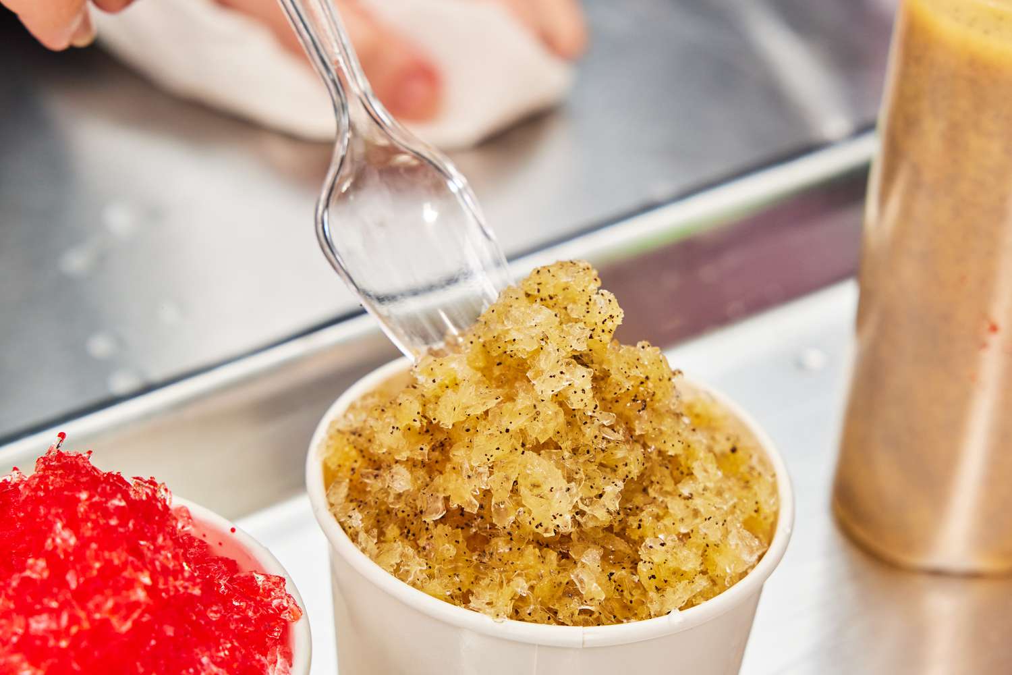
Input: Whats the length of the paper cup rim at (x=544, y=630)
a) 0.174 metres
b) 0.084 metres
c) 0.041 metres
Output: b)
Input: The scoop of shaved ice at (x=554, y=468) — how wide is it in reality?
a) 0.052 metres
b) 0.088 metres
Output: b)
